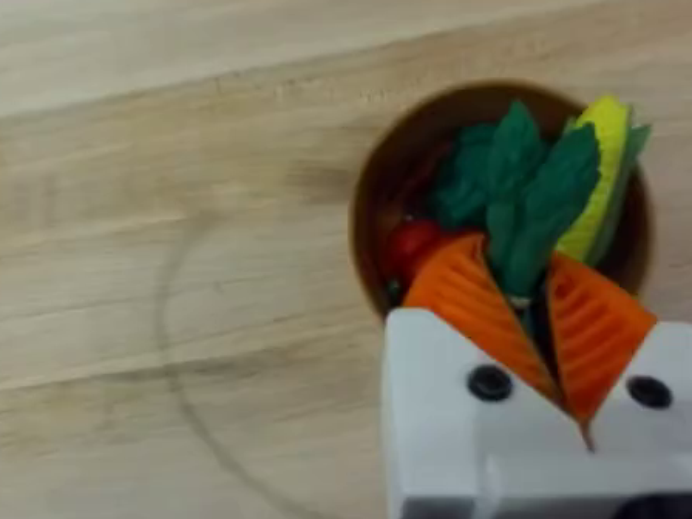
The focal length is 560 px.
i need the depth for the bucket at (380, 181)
about 12.3 inches
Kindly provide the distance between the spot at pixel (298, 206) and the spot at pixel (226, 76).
about 4.4 inches
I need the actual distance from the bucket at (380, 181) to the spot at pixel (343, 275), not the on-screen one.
about 3.3 inches
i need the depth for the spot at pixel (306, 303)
about 14.8 inches
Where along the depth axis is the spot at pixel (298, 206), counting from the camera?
about 15.2 inches
